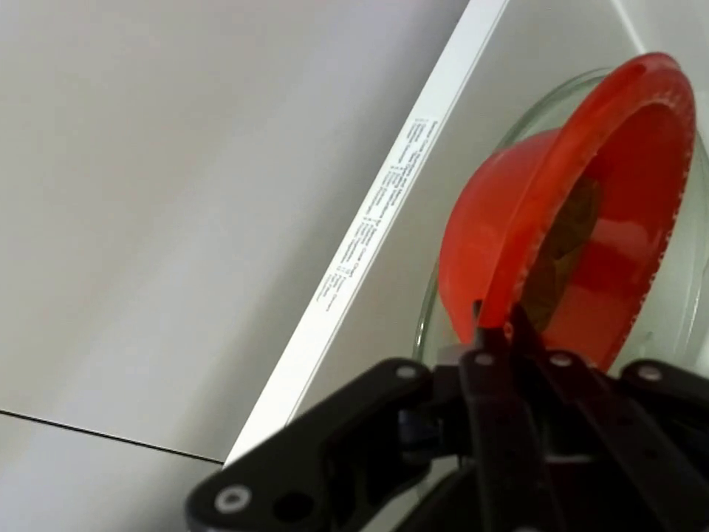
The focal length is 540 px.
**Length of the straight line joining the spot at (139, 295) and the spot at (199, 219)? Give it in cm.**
About 4.7 cm.

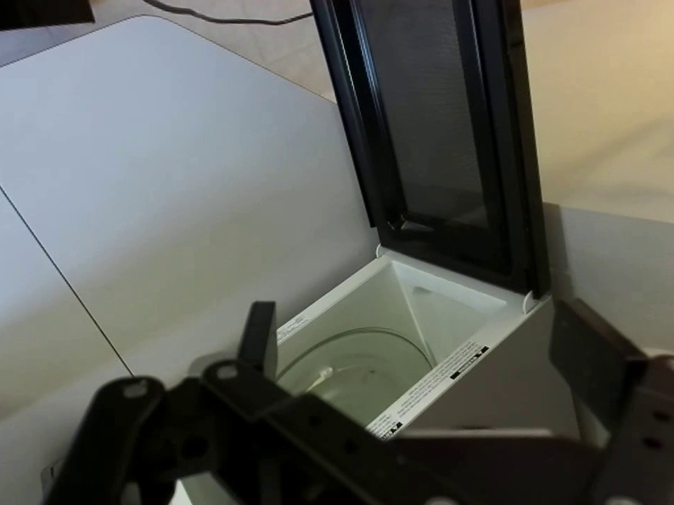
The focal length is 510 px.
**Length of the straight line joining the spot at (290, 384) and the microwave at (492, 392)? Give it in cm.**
About 27.0 cm.

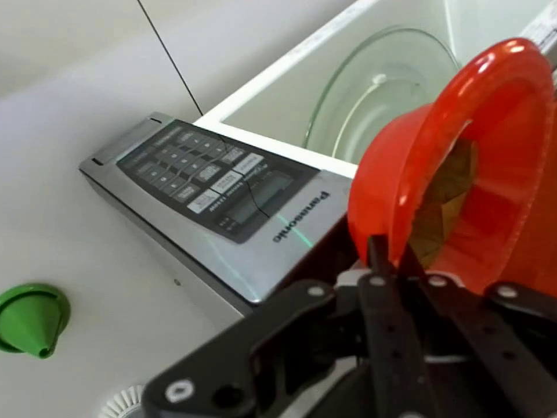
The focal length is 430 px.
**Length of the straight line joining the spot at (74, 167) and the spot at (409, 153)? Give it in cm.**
About 36.0 cm.

